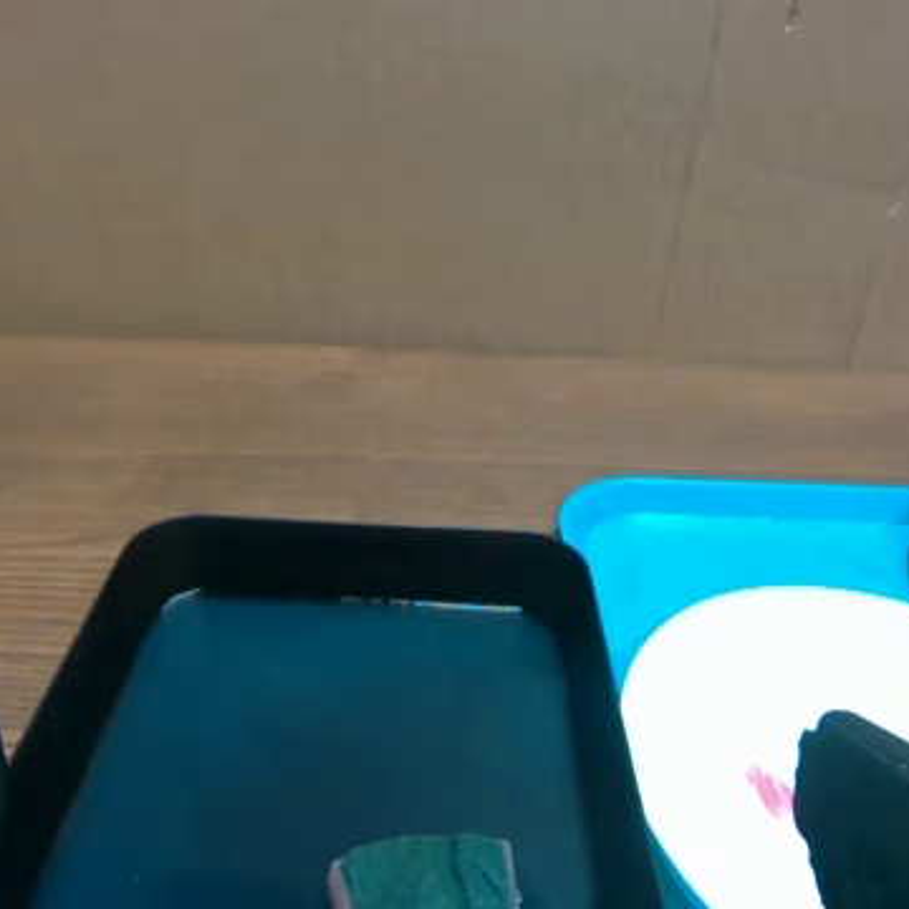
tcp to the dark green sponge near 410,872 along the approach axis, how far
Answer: 3.2 in.
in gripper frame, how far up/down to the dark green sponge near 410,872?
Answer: Down by 5.2 in.
